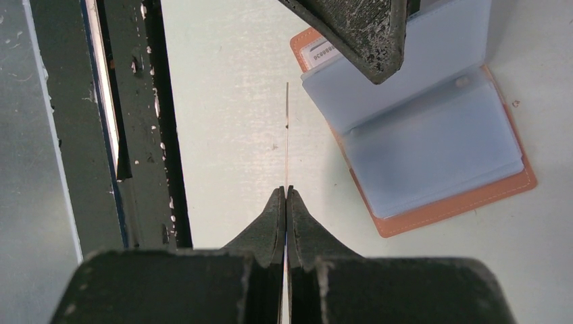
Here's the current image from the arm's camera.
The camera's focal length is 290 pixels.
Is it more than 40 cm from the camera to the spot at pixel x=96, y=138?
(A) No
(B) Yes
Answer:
(A) No
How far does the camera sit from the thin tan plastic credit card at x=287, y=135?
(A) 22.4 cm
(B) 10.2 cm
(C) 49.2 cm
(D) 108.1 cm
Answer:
(A) 22.4 cm
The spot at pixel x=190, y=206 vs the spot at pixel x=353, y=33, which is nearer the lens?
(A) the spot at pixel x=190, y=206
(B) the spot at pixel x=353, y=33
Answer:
(B) the spot at pixel x=353, y=33
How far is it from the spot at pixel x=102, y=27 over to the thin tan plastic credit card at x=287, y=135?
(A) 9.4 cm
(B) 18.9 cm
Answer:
(B) 18.9 cm
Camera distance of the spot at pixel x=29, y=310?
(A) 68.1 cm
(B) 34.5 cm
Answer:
(B) 34.5 cm
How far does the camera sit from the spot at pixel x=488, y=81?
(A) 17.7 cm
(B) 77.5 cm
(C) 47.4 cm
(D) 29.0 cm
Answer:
(A) 17.7 cm
